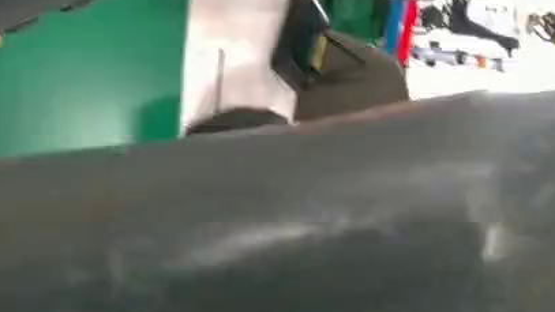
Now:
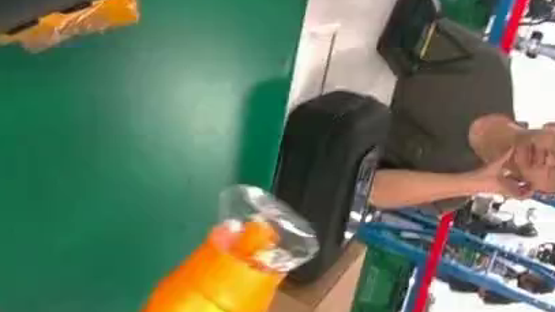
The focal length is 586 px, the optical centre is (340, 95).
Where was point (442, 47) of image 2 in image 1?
[335, 57]
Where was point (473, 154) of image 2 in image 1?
hidden
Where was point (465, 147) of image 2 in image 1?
hidden
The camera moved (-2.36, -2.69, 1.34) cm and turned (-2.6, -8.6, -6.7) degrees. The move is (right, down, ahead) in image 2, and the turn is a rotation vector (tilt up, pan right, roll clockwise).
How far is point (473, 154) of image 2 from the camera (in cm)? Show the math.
In image 1: hidden, so can't triangulate
Depth ≈ 142.2 cm
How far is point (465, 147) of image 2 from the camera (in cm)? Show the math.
In image 1: hidden, so can't triangulate
Depth ≈ 141.7 cm
